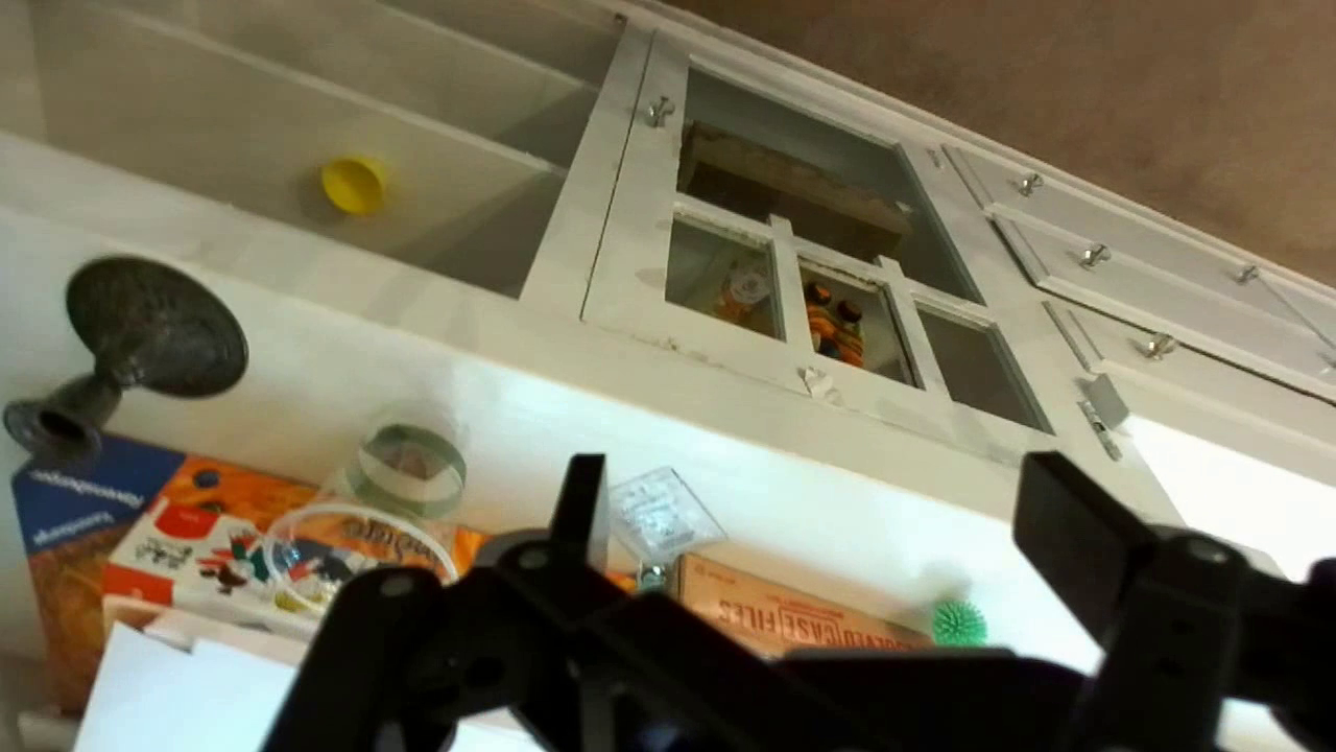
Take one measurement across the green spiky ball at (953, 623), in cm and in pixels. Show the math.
Real span ≈ 3.6 cm
Opposite edges: (932, 623), (985, 623)
Span in pixels = 985 - 932 = 53 px
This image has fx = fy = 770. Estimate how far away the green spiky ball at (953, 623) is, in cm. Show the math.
Depth = focal length · real span / span in pixels = 770 · 3.6 / 53 = 52.3 cm
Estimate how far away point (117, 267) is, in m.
0.420
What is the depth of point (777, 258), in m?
0.738
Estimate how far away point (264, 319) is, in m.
0.436
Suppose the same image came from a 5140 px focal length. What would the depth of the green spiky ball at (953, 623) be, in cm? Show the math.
Depth = focal length · real span / span in pixels = 5140 · 3.6 / 53 = 349.1 cm
